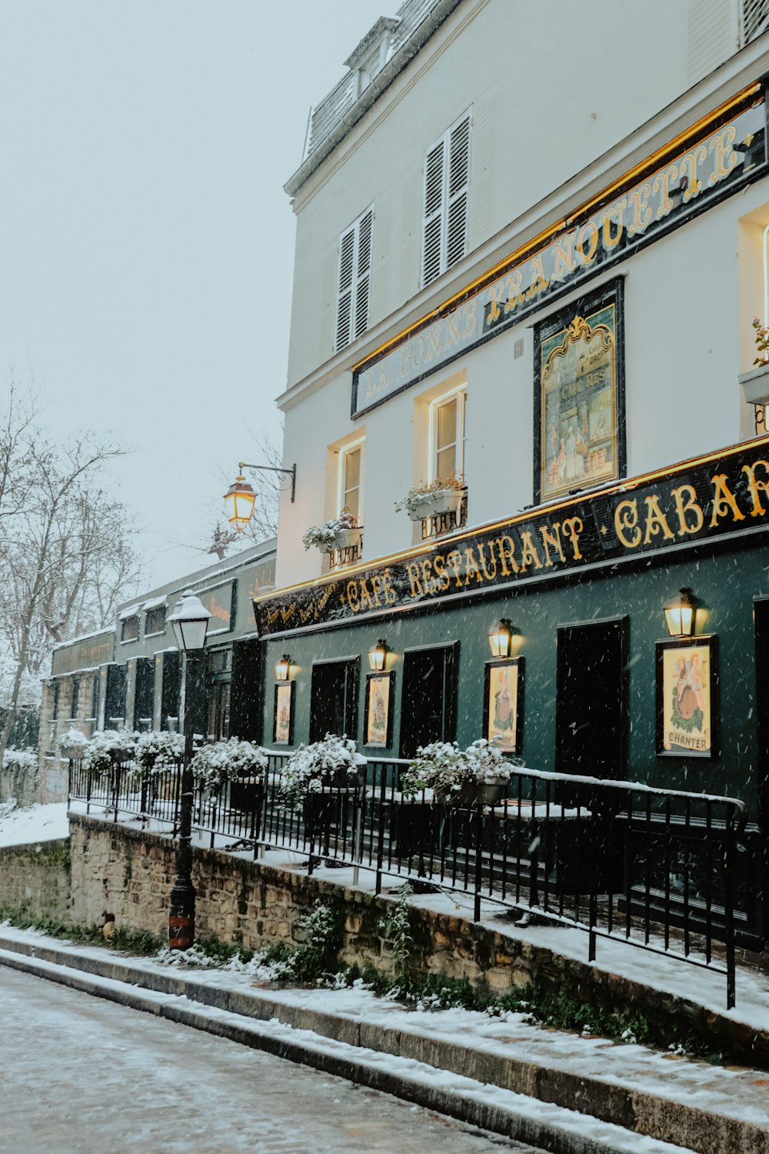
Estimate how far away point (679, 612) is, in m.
8.266
